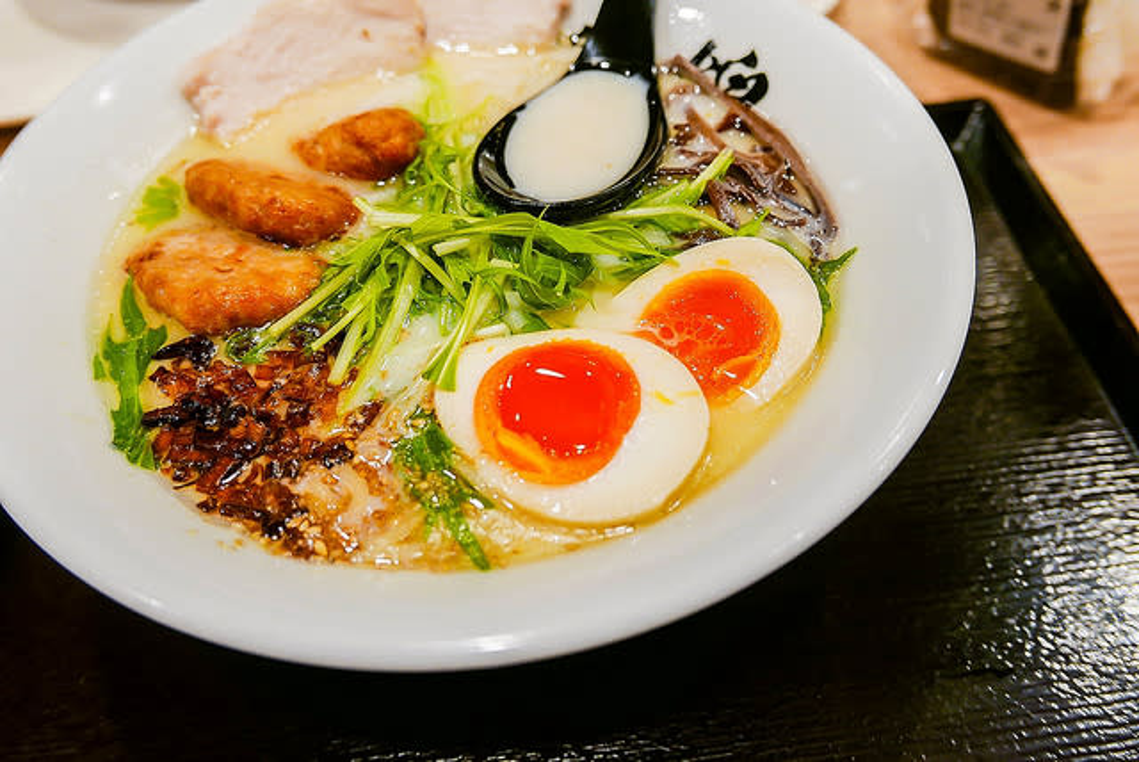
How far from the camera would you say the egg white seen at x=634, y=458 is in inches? 9.4 inches
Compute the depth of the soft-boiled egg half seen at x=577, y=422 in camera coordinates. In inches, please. 9.5 inches
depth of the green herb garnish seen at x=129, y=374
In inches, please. 10.4 inches
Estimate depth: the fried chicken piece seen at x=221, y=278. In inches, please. 10.8 inches
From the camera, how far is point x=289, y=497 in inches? 9.5 inches
